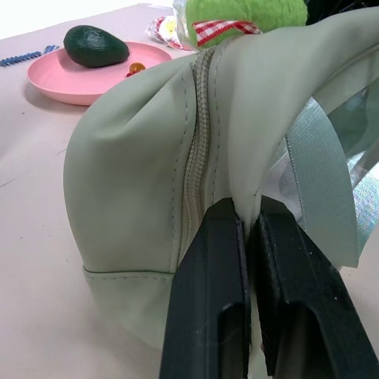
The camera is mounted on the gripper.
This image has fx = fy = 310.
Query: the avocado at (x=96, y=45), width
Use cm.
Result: That'd be about 6 cm.
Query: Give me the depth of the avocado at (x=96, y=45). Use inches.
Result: The depth is 16 in.
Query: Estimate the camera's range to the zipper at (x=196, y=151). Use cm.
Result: Approximately 10 cm.
